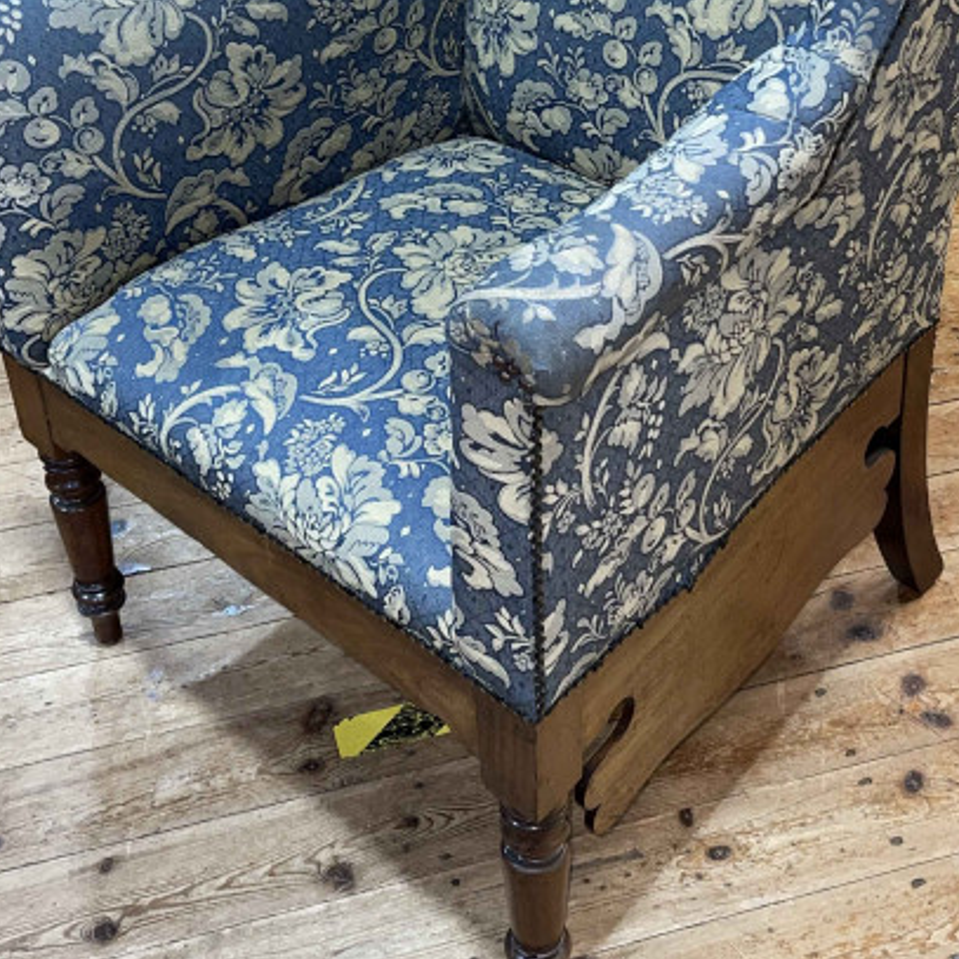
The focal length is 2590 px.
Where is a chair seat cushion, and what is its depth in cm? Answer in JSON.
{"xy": [323, 364], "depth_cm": 187.3}
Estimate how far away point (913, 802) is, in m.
2.046
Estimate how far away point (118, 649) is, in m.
2.195
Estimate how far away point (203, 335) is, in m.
1.912
